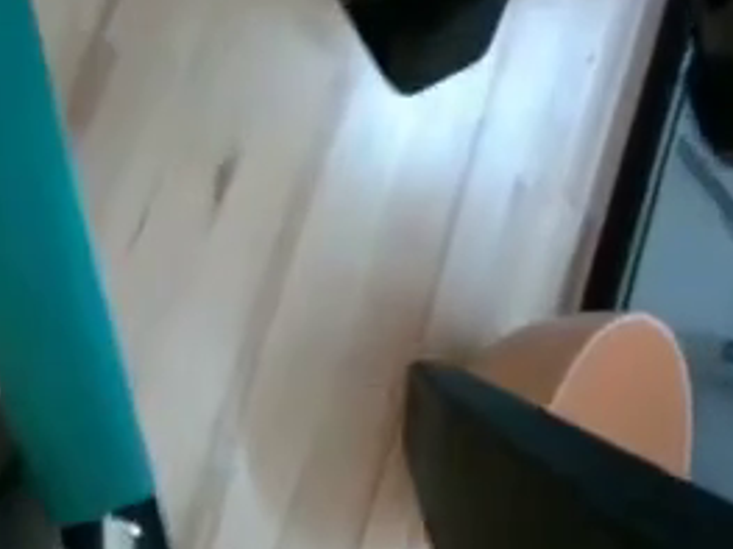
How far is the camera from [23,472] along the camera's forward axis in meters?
0.076

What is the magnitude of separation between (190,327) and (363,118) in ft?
0.396

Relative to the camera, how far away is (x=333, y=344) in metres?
0.390

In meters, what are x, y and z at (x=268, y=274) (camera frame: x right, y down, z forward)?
(-0.039, 0.000, 0.356)

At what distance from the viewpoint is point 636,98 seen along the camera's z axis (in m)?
0.571

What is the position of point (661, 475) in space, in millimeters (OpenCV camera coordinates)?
(24, 17, 83)

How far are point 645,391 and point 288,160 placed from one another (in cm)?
22.6

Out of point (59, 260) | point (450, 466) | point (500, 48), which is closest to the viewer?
point (59, 260)

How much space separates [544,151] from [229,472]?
0.249m

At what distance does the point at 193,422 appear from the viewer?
334 mm

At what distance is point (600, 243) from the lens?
1.824 ft

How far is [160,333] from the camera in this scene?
0.316 metres

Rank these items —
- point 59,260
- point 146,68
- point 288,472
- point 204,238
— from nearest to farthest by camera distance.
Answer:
point 59,260
point 146,68
point 204,238
point 288,472

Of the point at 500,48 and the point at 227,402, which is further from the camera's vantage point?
the point at 500,48

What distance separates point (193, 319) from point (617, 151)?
32.1cm

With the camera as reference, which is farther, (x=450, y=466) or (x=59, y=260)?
(x=450, y=466)

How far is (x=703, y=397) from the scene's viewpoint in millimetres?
3039

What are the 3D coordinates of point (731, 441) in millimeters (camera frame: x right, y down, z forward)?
(1142, 536, 3223)

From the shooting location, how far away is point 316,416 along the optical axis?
386 mm

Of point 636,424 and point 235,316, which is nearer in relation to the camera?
point 235,316

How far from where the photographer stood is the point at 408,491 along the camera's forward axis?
0.444m

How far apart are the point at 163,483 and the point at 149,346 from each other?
0.052m

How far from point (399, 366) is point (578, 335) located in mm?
77
